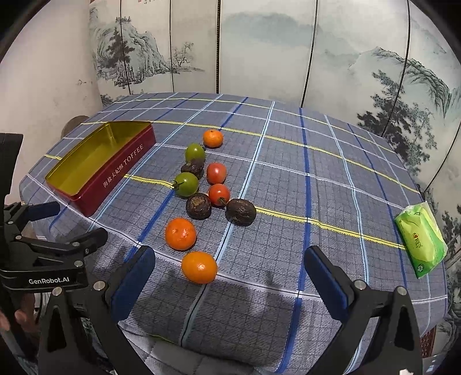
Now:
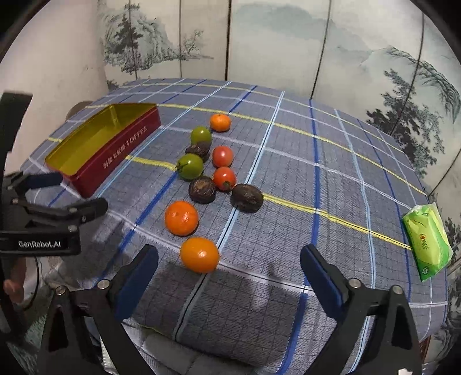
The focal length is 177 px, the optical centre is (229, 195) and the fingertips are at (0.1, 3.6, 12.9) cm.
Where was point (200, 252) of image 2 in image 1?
[200, 265]
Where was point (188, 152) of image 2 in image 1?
[184, 171]
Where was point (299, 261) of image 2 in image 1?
[295, 267]
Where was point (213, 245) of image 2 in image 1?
[211, 257]
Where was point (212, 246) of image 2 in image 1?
[210, 259]
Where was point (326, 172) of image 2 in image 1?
[316, 181]
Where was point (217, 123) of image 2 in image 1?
[210, 139]
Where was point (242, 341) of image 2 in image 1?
[241, 343]
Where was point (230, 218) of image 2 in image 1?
[225, 232]
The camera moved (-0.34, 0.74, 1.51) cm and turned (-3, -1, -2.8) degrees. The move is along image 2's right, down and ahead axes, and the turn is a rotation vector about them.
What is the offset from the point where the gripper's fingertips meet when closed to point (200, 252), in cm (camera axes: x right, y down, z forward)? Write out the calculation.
Same point in image 1: (200, 265)
Lens distortion: small
Without the rotation = (200, 265) rotated by (3, 1, 2.8) degrees = (201, 253)
Shift in x = 201 - 200 = 1 px, too small to triangulate
Depth by eye ≈ 15.1 cm
Right of the camera ≈ -2.5 cm
Down from the camera ≈ 5.1 cm
Offset = (right, down, depth) - fingertips = (-2.5, 5.1, 15.1) - (0.1, 3.6, 12.9) = (-2.6, 1.5, 2.2) cm
Between the fingers? no
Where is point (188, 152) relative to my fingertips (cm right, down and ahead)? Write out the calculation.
Same point in image 1: (184, 171)
Lens distortion: small
Without the rotation = (184, 171) rotated by (3, 1, 2.8) degrees = (188, 159)
Shift in y = 159 - 152 = 7 px, too small to triangulate
Depth by eye ≈ 25.4 cm
Right of the camera ≈ -6.0 cm
Down from the camera ≈ -6.4 cm
Offset = (right, down, depth) - fingertips = (-6.0, -6.4, 25.4) - (0.1, 3.6, 12.9) = (-6.1, -10.0, 12.5) cm
Between the fingers? no
